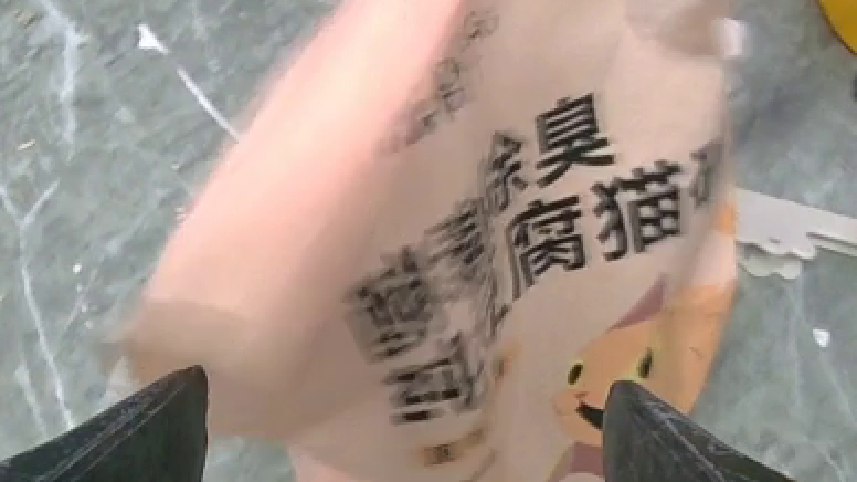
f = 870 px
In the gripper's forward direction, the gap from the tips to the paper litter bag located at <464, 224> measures 6 centimetres.
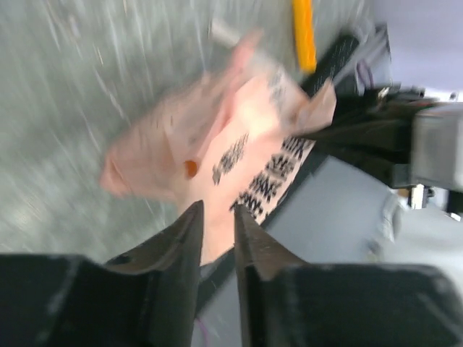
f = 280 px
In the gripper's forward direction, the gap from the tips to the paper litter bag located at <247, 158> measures 9 centimetres.
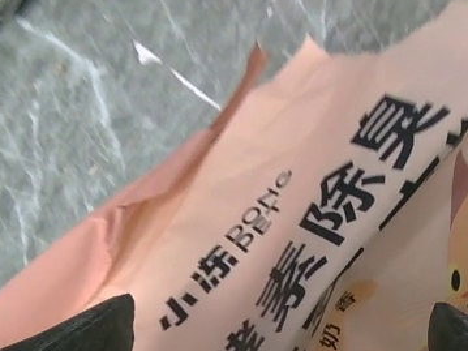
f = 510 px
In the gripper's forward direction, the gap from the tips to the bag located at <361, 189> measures 2 centimetres.
